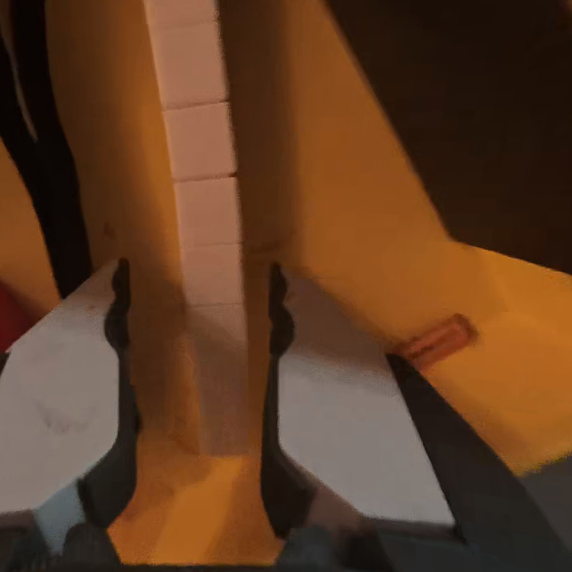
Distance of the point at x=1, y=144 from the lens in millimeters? 133 mm
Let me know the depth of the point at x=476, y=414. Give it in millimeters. 145 mm
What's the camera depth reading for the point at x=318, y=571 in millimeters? 53 mm
